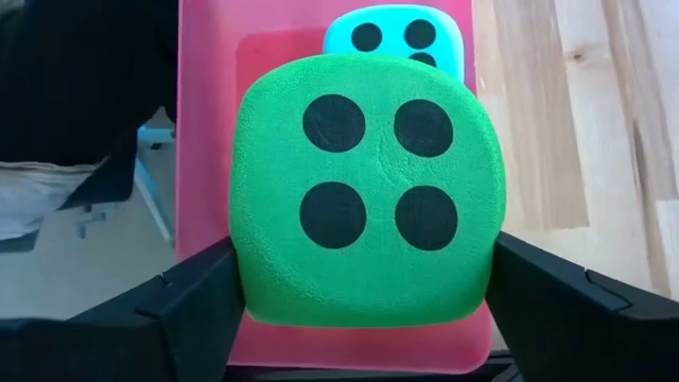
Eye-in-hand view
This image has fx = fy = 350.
Q: Judging by the image, how wide do you think the bright green die is? A rough figure will do. Answer in a sentence.
A: The bright green die measures 7 centimeters across.
Q: What's the camera's distance to the bright green die? A rough figure will do. Answer in a sentence.
A: The camera sees the bright green die at a depth of 9 centimeters.
